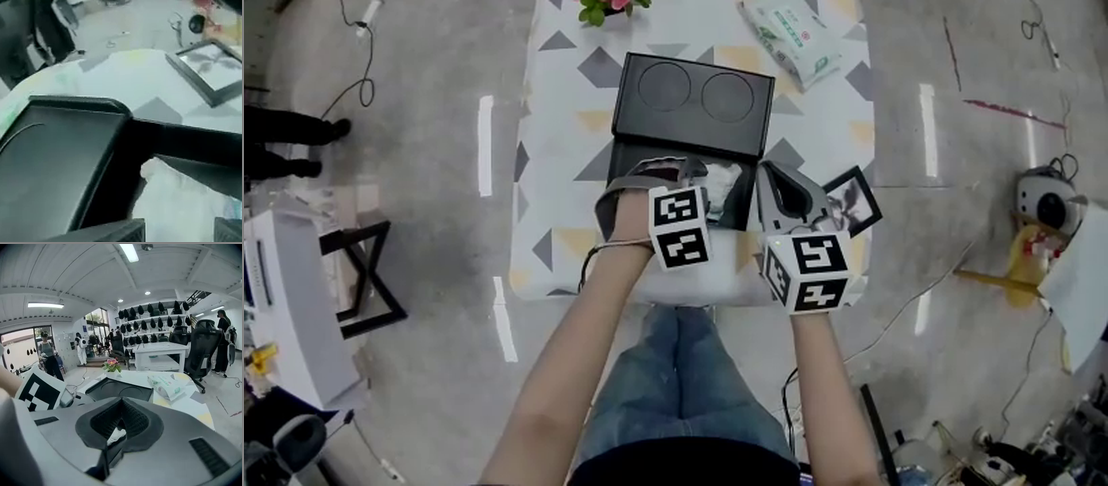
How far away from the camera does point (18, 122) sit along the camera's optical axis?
0.649 ft

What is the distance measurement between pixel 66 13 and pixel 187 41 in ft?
5.023

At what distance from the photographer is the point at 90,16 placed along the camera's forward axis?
4.008 meters

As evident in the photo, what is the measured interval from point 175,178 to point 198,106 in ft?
0.369

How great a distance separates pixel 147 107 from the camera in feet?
0.800

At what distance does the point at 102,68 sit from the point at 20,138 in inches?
8.95

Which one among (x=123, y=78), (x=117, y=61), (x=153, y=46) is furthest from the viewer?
(x=153, y=46)

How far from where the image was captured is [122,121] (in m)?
0.145

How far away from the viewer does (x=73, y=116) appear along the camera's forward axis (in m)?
0.170

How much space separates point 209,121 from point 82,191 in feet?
0.533

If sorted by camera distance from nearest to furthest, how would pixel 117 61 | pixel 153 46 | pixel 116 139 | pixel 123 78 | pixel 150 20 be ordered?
1. pixel 116 139
2. pixel 123 78
3. pixel 117 61
4. pixel 153 46
5. pixel 150 20

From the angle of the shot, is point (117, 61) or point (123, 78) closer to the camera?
point (123, 78)

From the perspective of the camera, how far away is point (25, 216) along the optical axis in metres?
0.118

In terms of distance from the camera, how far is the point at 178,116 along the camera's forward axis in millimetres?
214

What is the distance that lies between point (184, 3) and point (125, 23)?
127.9cm

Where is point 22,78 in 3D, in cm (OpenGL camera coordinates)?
(-61.7, 25.8, -106.8)

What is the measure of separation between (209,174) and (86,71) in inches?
12.52

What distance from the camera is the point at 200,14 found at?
128.5cm

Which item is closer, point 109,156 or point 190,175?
point 109,156

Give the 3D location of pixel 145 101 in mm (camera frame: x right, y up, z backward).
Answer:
(36, 29, -252)

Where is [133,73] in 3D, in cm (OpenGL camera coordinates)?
(2.0, 8.6, -31.2)

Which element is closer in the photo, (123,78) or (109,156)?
(109,156)

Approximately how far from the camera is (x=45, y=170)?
140mm
